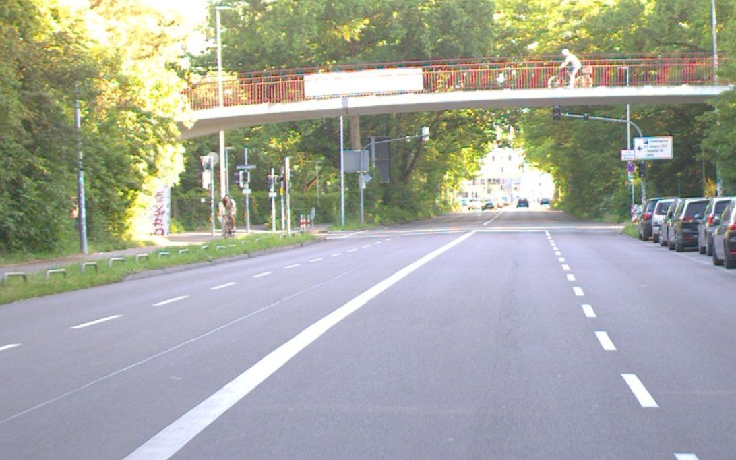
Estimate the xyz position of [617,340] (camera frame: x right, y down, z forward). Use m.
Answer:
(2.55, 1.12, 23.61)

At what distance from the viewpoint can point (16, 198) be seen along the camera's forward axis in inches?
2160

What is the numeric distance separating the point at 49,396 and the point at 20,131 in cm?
3965

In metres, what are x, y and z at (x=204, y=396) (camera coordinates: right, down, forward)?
(-1.20, 1.22, 17.10)

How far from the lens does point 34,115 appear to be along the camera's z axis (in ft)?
158

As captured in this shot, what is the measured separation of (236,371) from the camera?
19.2 metres

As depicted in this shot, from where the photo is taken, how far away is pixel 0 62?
161ft

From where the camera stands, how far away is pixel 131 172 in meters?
74.5

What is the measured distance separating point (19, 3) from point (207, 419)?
1413 inches

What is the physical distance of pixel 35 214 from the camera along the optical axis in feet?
187

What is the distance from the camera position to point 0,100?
4891cm

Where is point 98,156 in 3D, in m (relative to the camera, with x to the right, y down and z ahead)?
(-7.18, -1.95, 61.80)

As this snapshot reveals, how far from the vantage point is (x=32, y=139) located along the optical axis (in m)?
56.1

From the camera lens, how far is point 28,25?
48.0 meters
